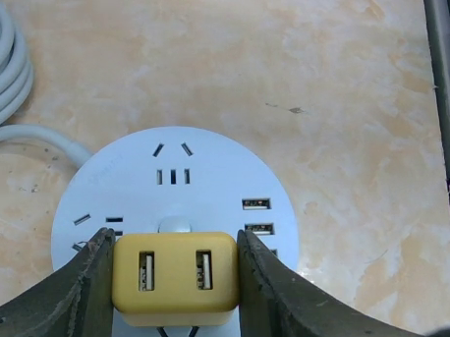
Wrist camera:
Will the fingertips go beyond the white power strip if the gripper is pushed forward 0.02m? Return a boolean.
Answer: False
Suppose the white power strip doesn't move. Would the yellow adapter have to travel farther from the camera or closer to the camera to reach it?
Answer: farther
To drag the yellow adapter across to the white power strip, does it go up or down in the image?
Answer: up
